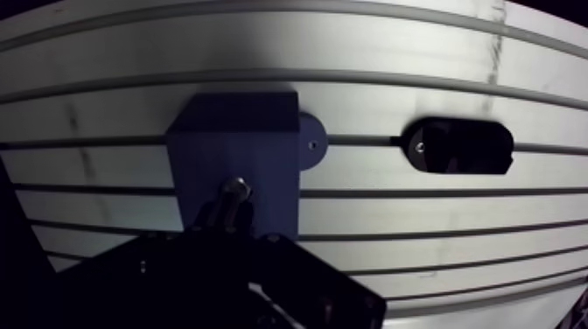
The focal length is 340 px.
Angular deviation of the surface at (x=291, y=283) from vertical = 33°
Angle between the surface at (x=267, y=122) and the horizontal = 90°
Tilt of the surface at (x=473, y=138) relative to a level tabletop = 48°
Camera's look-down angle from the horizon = 60°
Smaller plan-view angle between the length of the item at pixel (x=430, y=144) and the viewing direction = 88°
